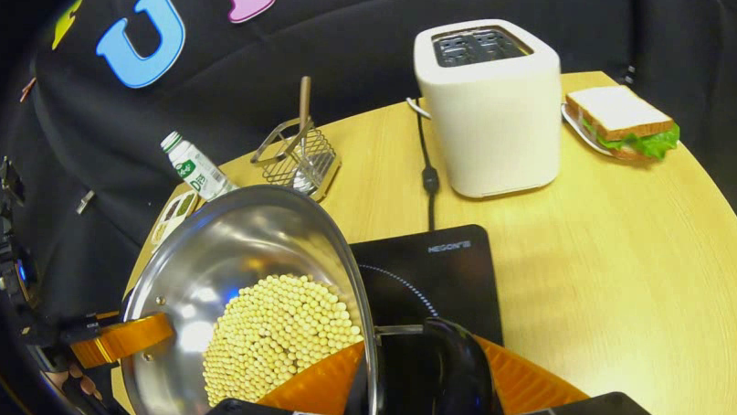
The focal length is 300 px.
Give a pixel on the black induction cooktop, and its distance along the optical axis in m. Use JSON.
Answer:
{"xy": [439, 271], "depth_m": 0.223}

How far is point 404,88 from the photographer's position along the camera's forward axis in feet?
2.176

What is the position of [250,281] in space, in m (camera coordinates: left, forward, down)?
(0.111, 0.250, 0.075)

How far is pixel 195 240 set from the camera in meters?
0.243

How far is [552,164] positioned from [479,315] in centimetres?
19.0

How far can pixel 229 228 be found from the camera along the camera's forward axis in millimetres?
241

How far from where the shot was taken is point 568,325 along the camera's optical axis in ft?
0.590

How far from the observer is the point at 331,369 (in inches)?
4.24

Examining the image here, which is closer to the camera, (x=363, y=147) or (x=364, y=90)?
(x=363, y=147)

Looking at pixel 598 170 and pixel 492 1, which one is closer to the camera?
pixel 598 170

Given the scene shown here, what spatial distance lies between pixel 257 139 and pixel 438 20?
1.934ft

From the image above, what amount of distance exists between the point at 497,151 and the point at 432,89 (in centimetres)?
8.9

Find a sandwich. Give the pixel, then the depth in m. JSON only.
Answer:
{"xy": [622, 121], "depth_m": 0.230}

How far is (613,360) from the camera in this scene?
139 mm

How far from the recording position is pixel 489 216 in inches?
11.52

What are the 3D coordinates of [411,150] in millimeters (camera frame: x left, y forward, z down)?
(-62, 428, -97)

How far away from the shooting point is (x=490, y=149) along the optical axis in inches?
9.80

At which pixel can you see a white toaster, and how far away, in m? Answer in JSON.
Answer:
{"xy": [490, 106], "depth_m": 0.213}

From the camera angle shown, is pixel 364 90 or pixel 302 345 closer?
pixel 302 345

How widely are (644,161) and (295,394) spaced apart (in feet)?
1.366
